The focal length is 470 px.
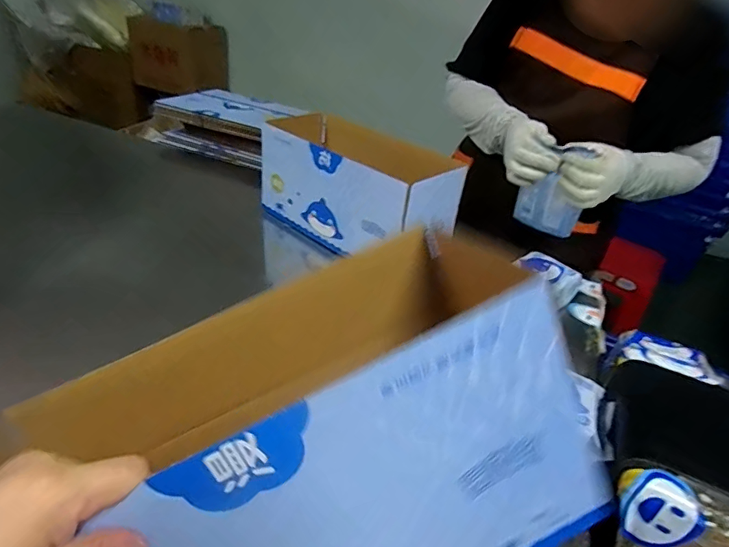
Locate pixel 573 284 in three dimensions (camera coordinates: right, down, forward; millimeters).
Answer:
(427, 22, 984)

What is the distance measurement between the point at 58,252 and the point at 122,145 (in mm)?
613

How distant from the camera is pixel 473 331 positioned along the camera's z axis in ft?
0.902

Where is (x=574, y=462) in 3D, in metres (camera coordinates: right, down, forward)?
(0.144, 0.130, 0.328)

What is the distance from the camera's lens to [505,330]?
0.281 m

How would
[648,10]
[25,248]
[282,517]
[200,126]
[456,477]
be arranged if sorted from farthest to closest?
1. [25,248]
2. [200,126]
3. [648,10]
4. [456,477]
5. [282,517]

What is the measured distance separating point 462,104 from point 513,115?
0.147 metres

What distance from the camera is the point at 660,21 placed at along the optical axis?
0.851 metres

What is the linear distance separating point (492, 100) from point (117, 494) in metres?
1.012

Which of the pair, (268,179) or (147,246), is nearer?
(268,179)

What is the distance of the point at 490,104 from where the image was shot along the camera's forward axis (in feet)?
3.383

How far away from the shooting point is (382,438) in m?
0.278

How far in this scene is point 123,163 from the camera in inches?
92.19

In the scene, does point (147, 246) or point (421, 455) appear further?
point (147, 246)

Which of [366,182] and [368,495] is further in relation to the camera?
[366,182]

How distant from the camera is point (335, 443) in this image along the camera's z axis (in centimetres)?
27.0

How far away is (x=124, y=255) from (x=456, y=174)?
80.42 inches

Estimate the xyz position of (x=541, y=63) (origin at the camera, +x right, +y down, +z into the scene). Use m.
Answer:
(0.355, -0.420, 0.965)

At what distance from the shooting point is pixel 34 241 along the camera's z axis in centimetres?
224.3

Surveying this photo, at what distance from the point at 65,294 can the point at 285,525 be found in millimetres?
2501

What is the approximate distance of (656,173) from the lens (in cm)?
90.5

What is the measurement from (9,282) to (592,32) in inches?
97.87

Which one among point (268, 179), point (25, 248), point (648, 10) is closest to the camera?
point (648, 10)
